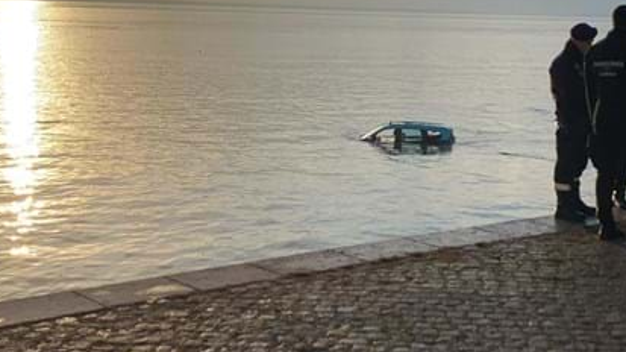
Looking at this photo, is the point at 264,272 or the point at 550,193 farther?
the point at 550,193

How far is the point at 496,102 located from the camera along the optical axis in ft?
122

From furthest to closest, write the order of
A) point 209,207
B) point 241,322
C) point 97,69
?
point 97,69, point 209,207, point 241,322

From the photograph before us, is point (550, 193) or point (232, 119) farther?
point (232, 119)

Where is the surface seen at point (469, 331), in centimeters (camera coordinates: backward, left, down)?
(-682, -98, 97)

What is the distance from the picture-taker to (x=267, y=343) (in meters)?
6.53

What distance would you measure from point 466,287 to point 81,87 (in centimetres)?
3568

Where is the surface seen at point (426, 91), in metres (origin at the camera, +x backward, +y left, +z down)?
(-41.86, -4.39, -3.24)

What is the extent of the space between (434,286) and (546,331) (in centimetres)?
127

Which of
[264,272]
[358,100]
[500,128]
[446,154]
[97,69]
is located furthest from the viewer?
[97,69]

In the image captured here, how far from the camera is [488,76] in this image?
174ft

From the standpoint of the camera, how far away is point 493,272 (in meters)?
8.38

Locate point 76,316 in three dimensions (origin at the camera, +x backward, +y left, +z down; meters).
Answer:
(-7.07, 1.46, 0.86)

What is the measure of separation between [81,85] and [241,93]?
7518 mm

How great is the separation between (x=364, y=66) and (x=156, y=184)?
43014 millimetres

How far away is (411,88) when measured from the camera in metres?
43.6

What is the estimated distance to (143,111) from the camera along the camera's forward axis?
103 ft

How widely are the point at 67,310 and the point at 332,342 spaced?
1.77 m

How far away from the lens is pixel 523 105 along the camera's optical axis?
118 ft

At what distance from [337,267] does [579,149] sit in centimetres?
352

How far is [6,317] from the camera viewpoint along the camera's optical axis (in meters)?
6.98

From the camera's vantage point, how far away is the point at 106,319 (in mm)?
7021
